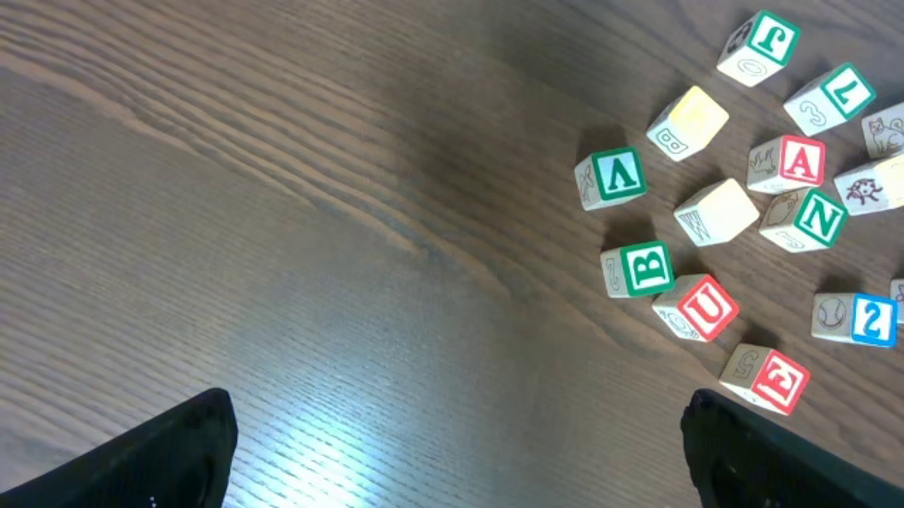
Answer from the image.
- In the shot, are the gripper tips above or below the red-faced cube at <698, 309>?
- In the shot, the gripper tips are below the red-faced cube at <698, 309>.
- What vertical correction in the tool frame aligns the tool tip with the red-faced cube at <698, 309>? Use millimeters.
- Shift 77mm down.
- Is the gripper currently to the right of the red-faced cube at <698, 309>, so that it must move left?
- No.
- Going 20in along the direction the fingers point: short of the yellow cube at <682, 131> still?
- No.
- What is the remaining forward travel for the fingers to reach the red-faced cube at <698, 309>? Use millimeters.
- Something like 160mm.
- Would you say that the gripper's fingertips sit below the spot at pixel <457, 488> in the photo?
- No.
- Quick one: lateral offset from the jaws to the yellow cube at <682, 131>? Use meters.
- Close to 0.14m to the right.
